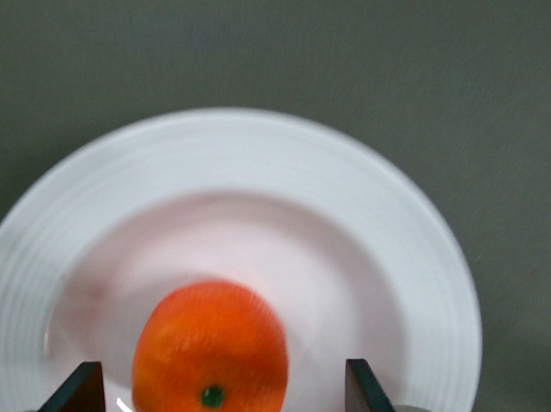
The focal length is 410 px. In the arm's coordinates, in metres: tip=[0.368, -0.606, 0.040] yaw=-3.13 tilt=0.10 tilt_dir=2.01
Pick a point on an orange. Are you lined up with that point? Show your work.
Orange: pixel (213, 367)
Spot straight below the gripper: (226, 387)
Offset right in the picture ~ -0.004 m
Offset up in the picture ~ 0.014 m
Picture right, in the arm's axes = (cos(yaw), sin(yaw)) = (cos(-3.13), sin(-3.13)) = (-1.000, -0.012)
Picture up, in the arm's axes = (-sin(yaw), cos(yaw)) = (0.012, -1.000)
Move = offset right * picture right + offset up * picture up = -0.004 * (-1.000, -0.012) + 0.014 * (0.012, -1.000) = (0.004, -0.014) m
Target = tip + move = (0.368, -0.606) + (0.004, -0.014) = (0.372, -0.620) m
Length of the move = sqrt(0.004**2 + (-0.014)**2) = 0.015 m
Lined up (within 0.02 m)? 0.015 < 0.02, so yes
